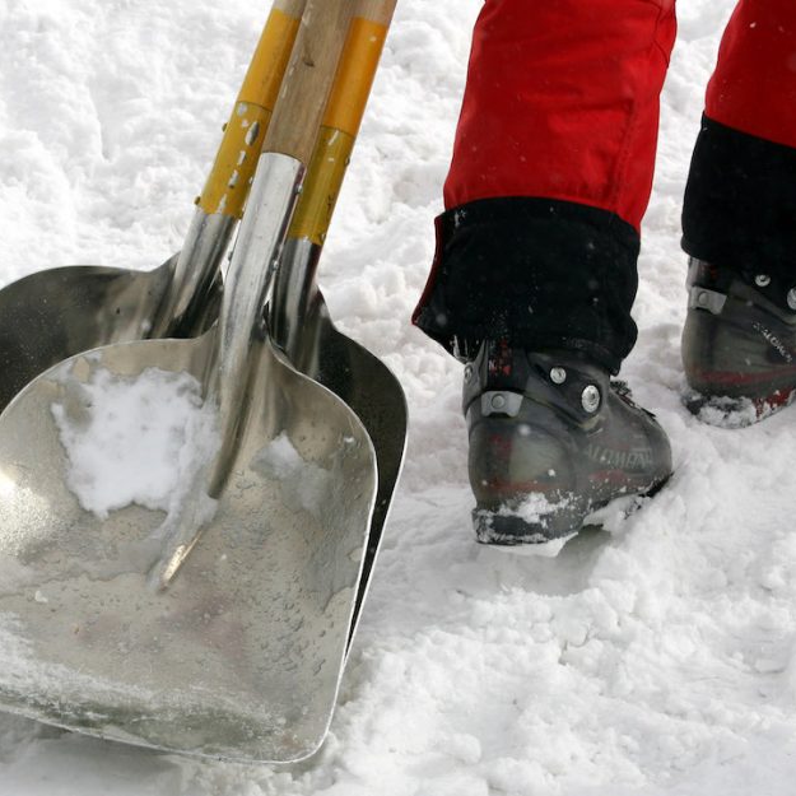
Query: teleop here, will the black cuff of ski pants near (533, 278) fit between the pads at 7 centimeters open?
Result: Nope.
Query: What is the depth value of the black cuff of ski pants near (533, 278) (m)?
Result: Approximately 1.567 meters.
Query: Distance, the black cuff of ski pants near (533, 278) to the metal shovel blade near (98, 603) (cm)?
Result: Approximately 45.3 centimeters.
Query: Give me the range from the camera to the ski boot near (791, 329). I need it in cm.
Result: Approximately 177.9 centimeters.
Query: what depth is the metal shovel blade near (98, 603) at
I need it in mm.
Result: Approximately 1434 millimeters.
